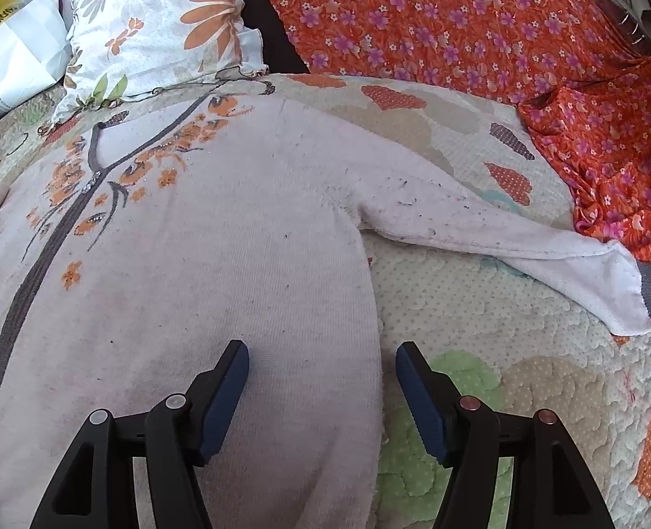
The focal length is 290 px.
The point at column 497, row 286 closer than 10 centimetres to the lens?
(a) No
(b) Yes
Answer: (a)
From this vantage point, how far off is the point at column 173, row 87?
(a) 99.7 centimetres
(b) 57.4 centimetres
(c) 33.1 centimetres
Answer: (c)
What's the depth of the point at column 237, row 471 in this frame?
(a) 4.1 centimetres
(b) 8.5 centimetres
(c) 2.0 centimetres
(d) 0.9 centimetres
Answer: (b)
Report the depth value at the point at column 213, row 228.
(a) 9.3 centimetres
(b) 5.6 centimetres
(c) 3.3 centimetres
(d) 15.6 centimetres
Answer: (d)
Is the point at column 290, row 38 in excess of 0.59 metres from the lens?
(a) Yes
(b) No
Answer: (b)
